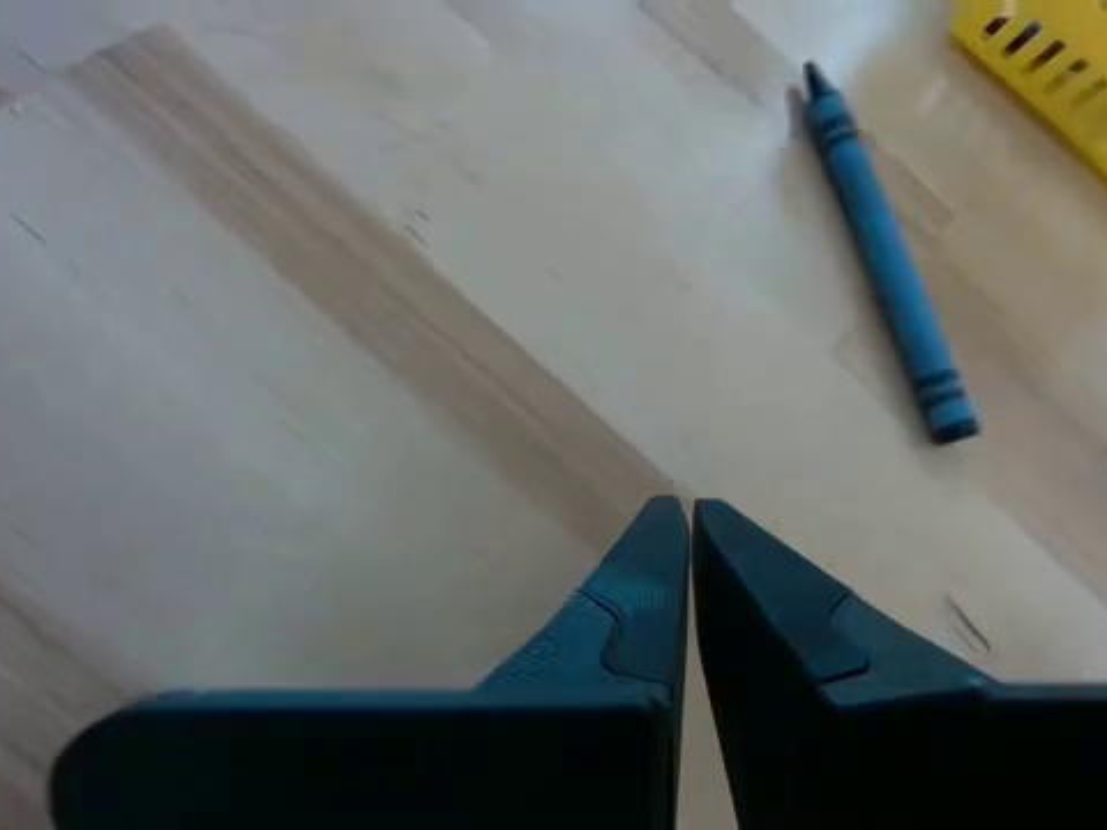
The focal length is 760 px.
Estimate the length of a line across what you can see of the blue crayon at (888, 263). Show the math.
Real size ≈ 9.2 cm
Endpoints: (808, 63), (959, 440)
Size in the image = √((959 - 808)² + (440 - 63)²) = 406 px
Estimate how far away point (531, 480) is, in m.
0.126
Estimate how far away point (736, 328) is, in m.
0.147
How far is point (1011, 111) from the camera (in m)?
0.194
